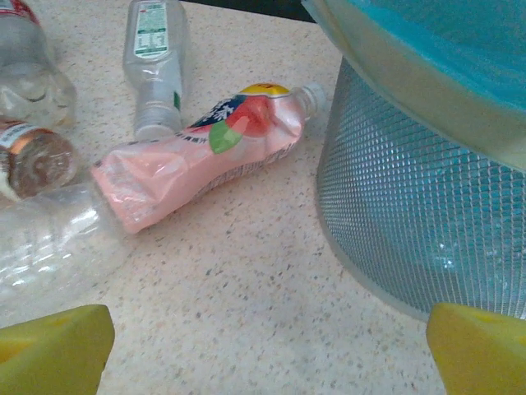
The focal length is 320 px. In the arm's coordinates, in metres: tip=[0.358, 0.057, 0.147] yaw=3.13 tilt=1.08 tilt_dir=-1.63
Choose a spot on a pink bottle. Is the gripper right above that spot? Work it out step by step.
Pink bottle: at (198, 160)
Where the gripper would land: (252, 378)
Gap right in the picture ≈ -0.042 m
Gap up in the picture ≈ 0.129 m
Picture right, in the arm's axes = (cos(yaw), sin(yaw)) = (cos(3.13), sin(3.13)) = (-1.000, 0.012)
Picture up, in the arm's axes = (-sin(yaw), cos(yaw)) = (-0.012, -1.000)
Move = gap right · picture right + gap up · picture up = -0.042 · (-1.000, 0.012) + 0.129 · (-0.012, -1.000) = (0.040, -0.130) m
New position = tip + move = (0.358, 0.057) + (0.040, -0.130) = (0.398, -0.073) m
Distance to move = √(0.040² + (-0.130)²) = 0.136 m
Lined up (within 0.02 m)? 0.136 ≥ 0.02, so no
